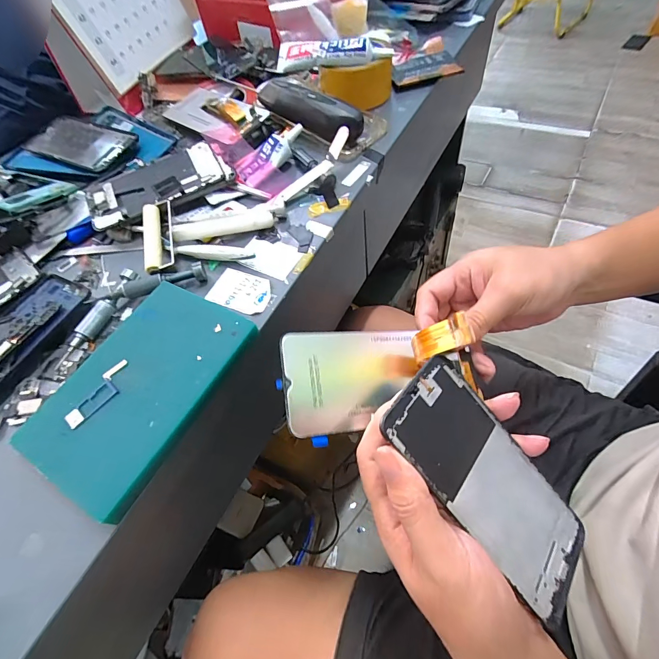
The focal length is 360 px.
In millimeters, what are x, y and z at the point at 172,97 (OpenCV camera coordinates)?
(-231, -342, 529)

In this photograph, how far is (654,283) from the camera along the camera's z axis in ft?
1.115

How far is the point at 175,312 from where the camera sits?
0.303 meters

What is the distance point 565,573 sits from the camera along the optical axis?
227mm

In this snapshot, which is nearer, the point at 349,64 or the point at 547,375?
the point at 349,64

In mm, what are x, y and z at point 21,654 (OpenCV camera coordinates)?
(-176, 186, 204)

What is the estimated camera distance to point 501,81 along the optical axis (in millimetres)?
1857

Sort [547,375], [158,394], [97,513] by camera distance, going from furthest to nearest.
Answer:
1. [547,375]
2. [158,394]
3. [97,513]

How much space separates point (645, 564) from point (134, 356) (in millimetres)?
427

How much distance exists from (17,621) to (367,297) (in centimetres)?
69.9

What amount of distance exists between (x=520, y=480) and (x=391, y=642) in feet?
0.650

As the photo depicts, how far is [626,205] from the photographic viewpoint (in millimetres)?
1294

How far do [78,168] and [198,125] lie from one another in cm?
15.5

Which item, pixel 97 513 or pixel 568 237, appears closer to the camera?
pixel 97 513

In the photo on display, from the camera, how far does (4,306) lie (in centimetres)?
34.2

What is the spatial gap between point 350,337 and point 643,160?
1780 millimetres

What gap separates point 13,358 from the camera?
0.305 meters

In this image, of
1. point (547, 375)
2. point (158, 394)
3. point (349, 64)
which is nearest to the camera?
point (158, 394)

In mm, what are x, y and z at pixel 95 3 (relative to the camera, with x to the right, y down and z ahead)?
(-309, -430, 474)

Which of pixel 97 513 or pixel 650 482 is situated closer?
pixel 97 513

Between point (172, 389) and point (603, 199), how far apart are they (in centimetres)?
161.5

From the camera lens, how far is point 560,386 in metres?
0.466

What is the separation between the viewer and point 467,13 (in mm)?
567
